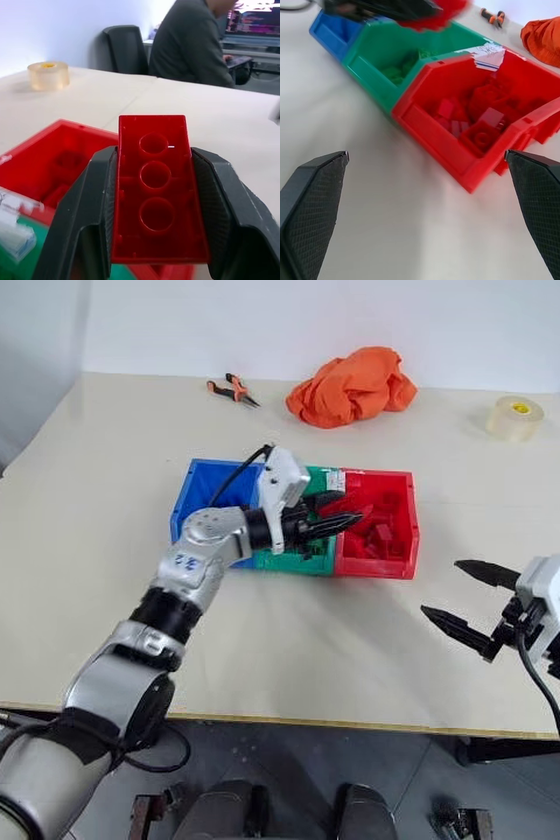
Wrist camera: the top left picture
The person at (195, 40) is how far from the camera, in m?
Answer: 0.854 m
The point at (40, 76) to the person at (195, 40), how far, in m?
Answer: 0.567 m
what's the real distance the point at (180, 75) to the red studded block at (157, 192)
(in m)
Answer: 0.936 m
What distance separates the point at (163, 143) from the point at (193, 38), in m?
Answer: 0.869 m
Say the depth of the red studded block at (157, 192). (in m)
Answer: 0.084 m
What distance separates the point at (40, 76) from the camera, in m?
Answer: 0.619 m
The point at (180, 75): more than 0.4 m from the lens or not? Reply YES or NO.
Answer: YES
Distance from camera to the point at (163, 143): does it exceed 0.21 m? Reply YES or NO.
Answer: NO
